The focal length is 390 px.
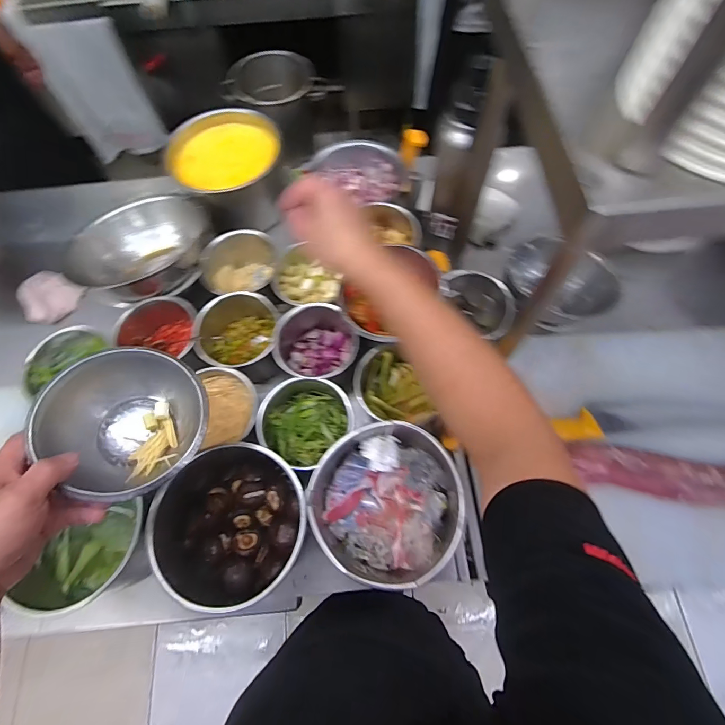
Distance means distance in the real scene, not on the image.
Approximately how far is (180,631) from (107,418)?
3.563 ft

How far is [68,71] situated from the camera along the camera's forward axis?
1285mm

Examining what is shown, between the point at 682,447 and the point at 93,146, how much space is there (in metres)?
1.99

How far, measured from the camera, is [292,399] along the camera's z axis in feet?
1.85

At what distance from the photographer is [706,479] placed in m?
0.50

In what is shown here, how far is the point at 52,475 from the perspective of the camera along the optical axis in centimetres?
32.7

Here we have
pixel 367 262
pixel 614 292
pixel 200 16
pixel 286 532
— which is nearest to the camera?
pixel 367 262

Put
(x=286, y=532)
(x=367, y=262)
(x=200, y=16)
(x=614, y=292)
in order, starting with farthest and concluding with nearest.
(x=200, y=16) → (x=614, y=292) → (x=286, y=532) → (x=367, y=262)

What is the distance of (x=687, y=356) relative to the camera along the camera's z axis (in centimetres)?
58.7

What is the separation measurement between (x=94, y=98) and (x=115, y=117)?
0.09 meters

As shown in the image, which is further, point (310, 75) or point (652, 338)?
point (310, 75)

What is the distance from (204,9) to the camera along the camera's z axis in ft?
3.93

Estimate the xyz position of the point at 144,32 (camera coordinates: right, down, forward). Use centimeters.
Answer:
(-68.2, -103.2, 122.2)

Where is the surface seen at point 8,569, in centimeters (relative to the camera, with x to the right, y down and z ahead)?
(-28.0, 16.4, 30.9)

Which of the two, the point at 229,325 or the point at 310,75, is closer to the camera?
the point at 229,325

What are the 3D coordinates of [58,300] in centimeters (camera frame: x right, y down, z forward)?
(-52.3, -10.7, 67.2)

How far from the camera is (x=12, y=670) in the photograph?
110.2 centimetres

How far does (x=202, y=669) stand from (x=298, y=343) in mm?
1120

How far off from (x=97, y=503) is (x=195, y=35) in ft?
4.99

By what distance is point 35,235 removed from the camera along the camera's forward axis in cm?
72.4

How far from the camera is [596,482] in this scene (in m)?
0.50

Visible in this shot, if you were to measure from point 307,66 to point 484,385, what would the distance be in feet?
4.47

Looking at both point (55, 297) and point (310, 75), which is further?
point (310, 75)
